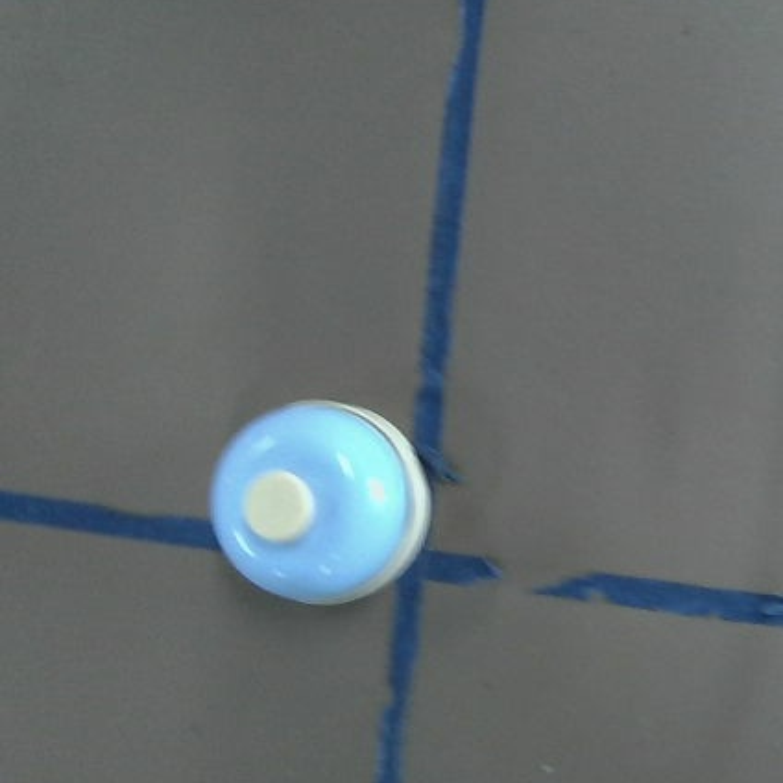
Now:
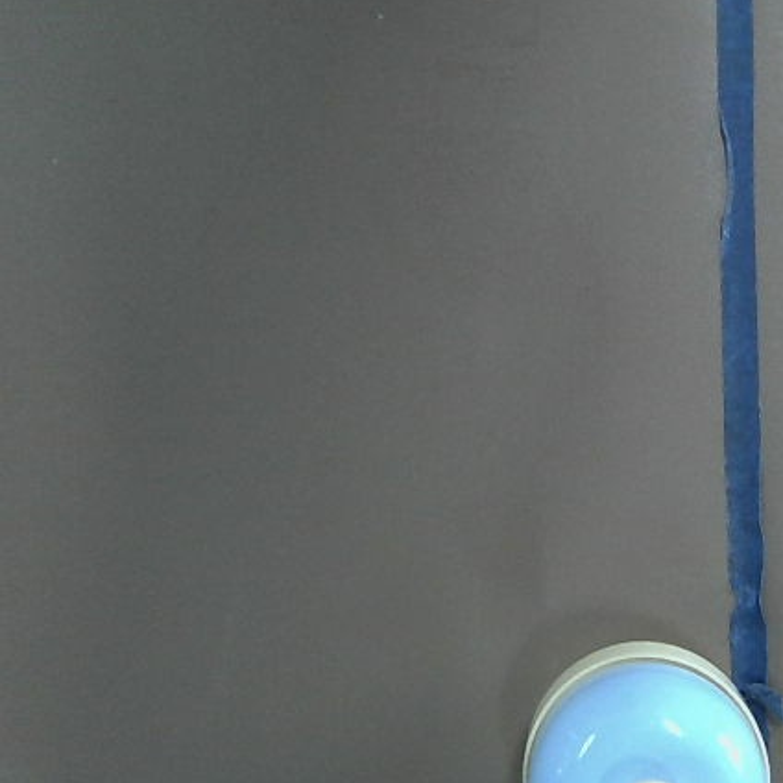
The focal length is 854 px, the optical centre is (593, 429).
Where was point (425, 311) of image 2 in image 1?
[210, 120]
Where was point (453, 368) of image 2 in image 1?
[225, 168]
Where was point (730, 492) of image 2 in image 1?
[432, 292]
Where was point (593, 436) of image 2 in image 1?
[328, 235]
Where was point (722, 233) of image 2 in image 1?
[455, 80]
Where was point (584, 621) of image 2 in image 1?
[301, 383]
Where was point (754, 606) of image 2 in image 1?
[436, 386]
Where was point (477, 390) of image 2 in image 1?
[242, 188]
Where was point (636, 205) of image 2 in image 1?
[388, 50]
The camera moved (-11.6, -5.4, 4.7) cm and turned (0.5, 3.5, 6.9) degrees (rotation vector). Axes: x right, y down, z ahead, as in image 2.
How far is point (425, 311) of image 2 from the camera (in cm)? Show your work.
In image 1: (210, 120)
Lens distortion: small
Without the rotation = (210, 120) rotated by (-0.5, -3.5, -6.9) degrees = (111, 172)
Disparity in x = 111 - 425 = -314 px
Pixels from centre = 111 - 593 = -482 px
Depth = (focal length · move right - pixels from centre · move ahead) / disparity = (854 · (-11.6) - (-482) · 4.7) / (-314) = (-9906.4 - (-2265.4)) / (-314) = -7641 / (-314) = 24.3 cm
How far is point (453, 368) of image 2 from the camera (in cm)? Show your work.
In image 1: (225, 168)
Lens distortion: small
Without the rotation = (225, 168) rotated by (-0.5, -3.5, -6.9) degrees = (133, 219)
Disparity in x = 133 - 453 = -320 px
Pixels from centre = 133 - 593 = -460 px
Depth = (focal length · move right - pixels from centre · move ahead) / disparity = (854 · (-11.6) - (-460) · 4.7) / (-320) = (-9906.4 - (-2162)) / (-320) = -7744.4 / (-320) = 24.2 cm
